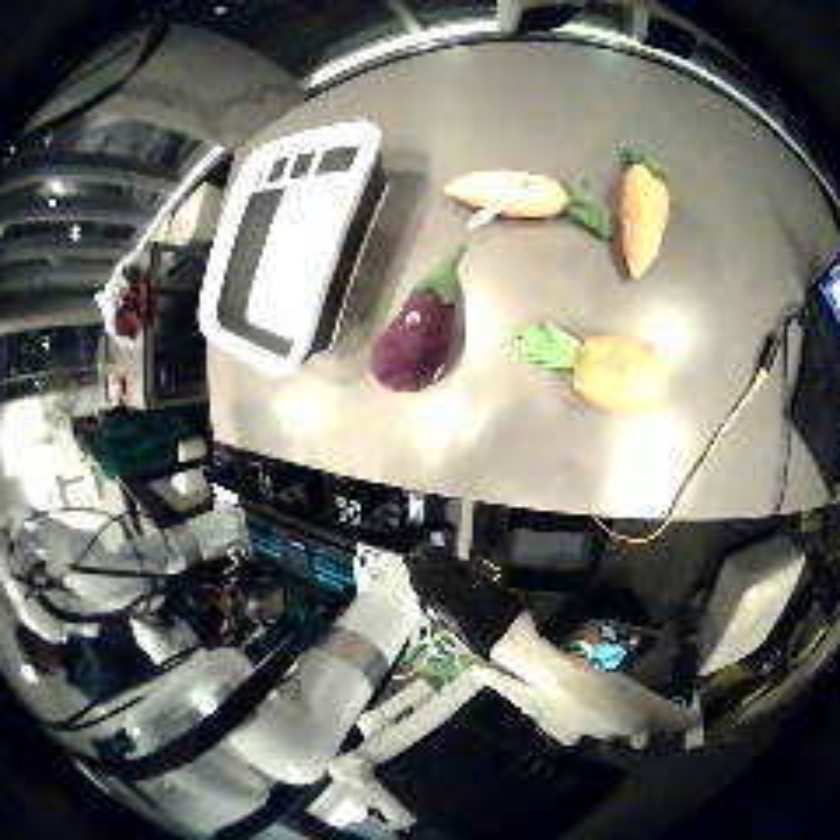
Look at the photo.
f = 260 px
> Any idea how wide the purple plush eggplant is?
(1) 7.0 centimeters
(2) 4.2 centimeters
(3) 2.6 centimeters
(1) 7.0 centimeters
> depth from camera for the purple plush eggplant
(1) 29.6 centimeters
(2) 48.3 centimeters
(1) 29.6 centimeters
